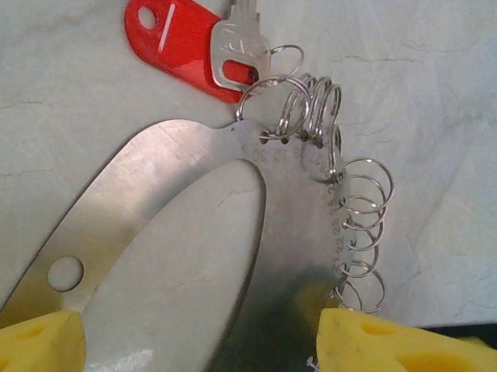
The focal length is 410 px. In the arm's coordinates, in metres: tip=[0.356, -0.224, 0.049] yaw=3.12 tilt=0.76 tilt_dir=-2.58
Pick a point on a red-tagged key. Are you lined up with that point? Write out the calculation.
Red-tagged key: at (174, 46)
Spot straight below the gripper: (136, 296)
Offset right in the image ≈ 0.010 m
Offset up in the image ≈ 0.069 m
Image right, in the arm's axes = (cos(yaw), sin(yaw)) = (cos(3.12), sin(3.12)) = (-1.000, 0.022)
Image up, in the arm's axes = (-sin(yaw), cos(yaw)) = (-0.022, -1.000)
Move = offset right × image right + offset up × image up = 0.010 × (-1.000, 0.022) + 0.069 × (-0.022, -1.000) = (-0.012, -0.069) m
Goal = tip + move = (0.356, -0.224) + (-0.012, -0.069) = (0.344, -0.293) m
Distance to move = √((-0.012)² + (-0.069)²) = 0.070 m
Lined up (within 0.02 m)? 0.070 ≥ 0.02, so no
